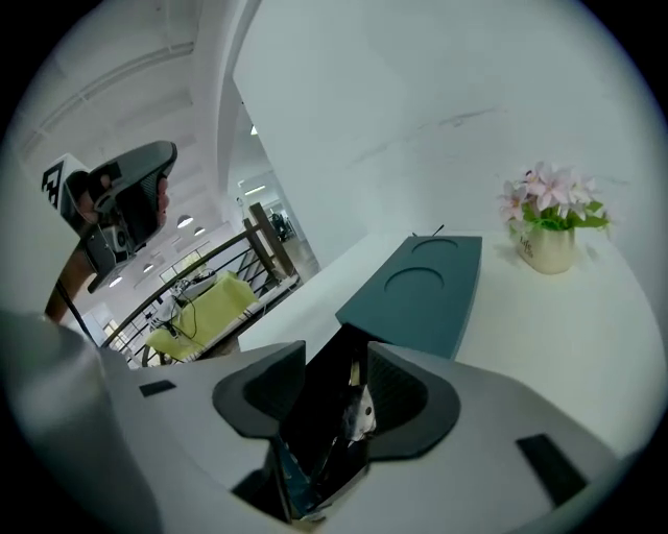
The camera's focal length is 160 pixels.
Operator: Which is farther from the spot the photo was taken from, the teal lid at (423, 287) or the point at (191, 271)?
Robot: point at (191, 271)
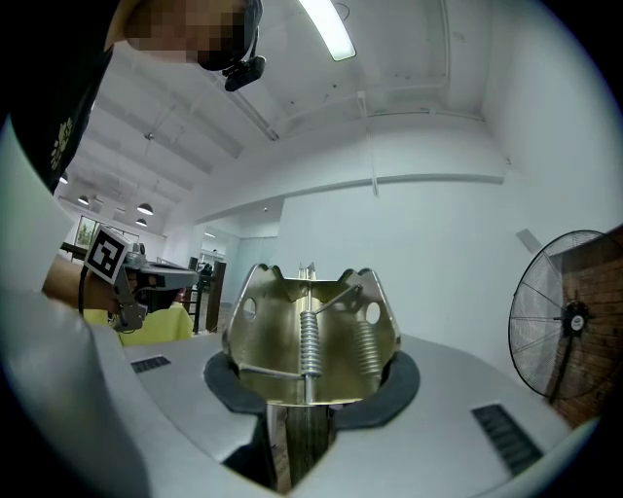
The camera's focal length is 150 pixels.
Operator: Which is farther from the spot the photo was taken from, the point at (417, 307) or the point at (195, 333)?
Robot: point at (195, 333)
